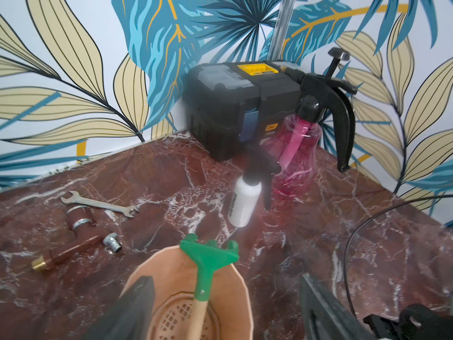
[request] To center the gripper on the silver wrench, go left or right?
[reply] left
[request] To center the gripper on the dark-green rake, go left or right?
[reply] left
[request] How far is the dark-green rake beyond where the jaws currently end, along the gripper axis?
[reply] 10 cm
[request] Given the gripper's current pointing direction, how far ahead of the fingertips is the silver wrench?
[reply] 26 cm
